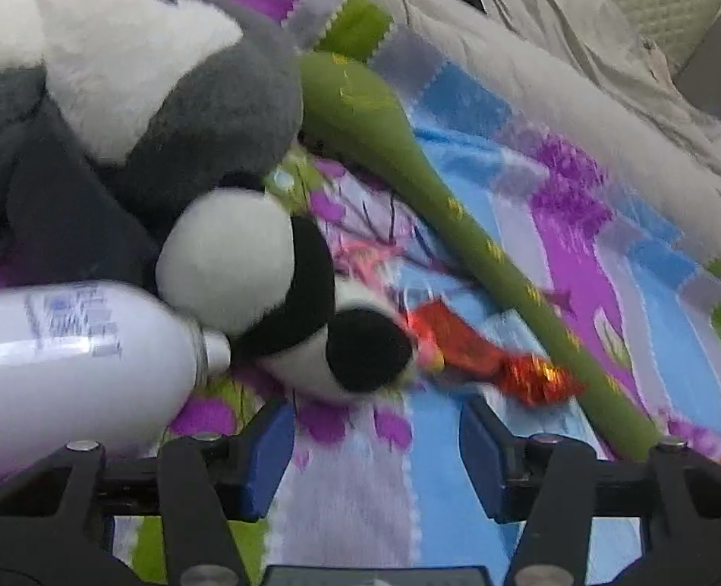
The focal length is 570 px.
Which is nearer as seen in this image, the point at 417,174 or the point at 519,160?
the point at 417,174

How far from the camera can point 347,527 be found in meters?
0.204

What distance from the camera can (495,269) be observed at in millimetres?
344

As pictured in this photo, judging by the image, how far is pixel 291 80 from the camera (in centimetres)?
26.0

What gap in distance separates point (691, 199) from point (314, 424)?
52.5 centimetres

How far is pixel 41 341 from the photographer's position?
149mm

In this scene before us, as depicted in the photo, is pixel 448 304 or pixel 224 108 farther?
pixel 448 304

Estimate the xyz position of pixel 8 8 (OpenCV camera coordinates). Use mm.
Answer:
(-142, -112, 174)

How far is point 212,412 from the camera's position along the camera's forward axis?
0.704ft

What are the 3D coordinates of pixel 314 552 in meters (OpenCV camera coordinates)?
(-0.017, 0.094, 0.191)

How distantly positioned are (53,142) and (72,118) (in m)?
0.012

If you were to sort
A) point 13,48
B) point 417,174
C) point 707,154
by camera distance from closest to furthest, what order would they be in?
point 13,48, point 417,174, point 707,154

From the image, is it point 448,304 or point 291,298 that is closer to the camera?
point 291,298

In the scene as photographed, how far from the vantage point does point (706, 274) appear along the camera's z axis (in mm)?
513

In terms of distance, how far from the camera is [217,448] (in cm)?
10.6

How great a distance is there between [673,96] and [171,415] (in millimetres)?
1022

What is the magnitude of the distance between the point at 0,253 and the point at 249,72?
0.129m

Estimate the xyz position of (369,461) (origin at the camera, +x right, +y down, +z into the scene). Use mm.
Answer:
(4, 70, 228)

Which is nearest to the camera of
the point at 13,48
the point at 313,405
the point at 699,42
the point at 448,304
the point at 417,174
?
the point at 13,48

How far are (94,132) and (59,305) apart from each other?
0.239 ft

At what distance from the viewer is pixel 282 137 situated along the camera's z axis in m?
0.250

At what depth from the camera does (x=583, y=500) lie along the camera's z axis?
0.078 m

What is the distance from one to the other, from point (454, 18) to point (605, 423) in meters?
0.429
